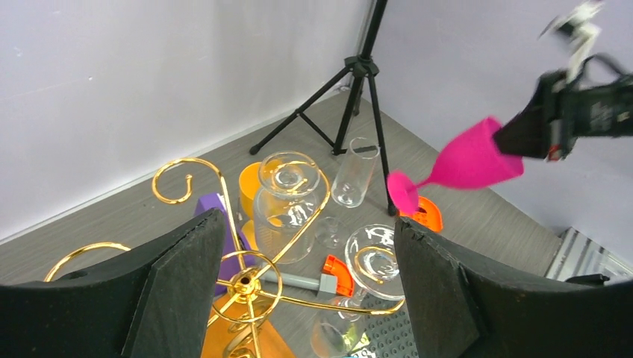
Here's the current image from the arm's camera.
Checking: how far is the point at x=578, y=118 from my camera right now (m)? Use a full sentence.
In camera coordinates, the point at x=578, y=118 has a depth of 0.35m.
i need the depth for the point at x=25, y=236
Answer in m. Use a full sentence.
The camera sees the point at x=25, y=236 at a depth of 0.56m.
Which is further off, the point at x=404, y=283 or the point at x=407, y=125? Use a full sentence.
As for the point at x=404, y=283 and the point at x=407, y=125, the farther away is the point at x=407, y=125.
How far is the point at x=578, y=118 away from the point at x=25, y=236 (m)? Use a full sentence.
The 3D distance between the point at x=578, y=118 and the point at x=25, y=236 comes to 0.84m.
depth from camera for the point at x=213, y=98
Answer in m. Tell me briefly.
The point at x=213, y=98 appears at a camera distance of 0.70m.
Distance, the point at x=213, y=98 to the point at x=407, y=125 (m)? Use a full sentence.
Measured point to point, the point at x=213, y=98 and the point at x=407, y=125 are 0.55m apart.
